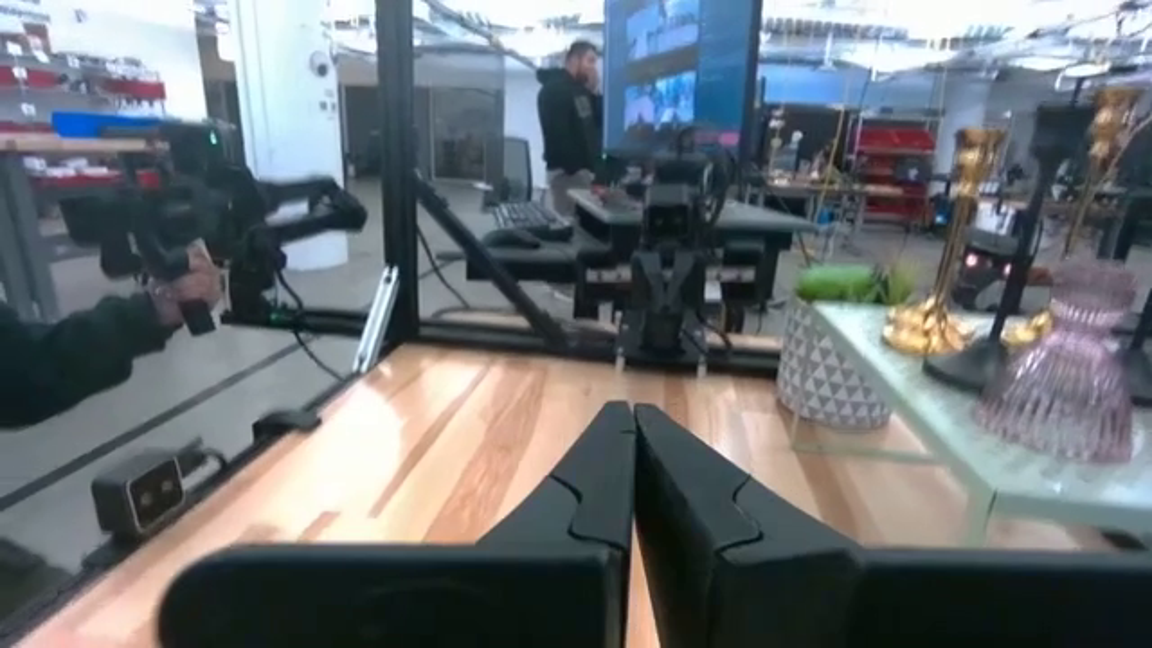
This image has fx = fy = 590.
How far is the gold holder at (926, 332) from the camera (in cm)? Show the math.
Real span ≈ 15.5 cm
Edges: (918, 354), (1003, 134)
Apparent span = √((1003 - 918)² + (354 - 134)²) = 236 px
Distance from the camera = focal length · real span / apparent span = 590 · 15.5 / 236 = 38.8 cm
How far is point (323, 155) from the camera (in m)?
3.668
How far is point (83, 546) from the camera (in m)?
0.398
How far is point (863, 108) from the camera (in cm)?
449.9
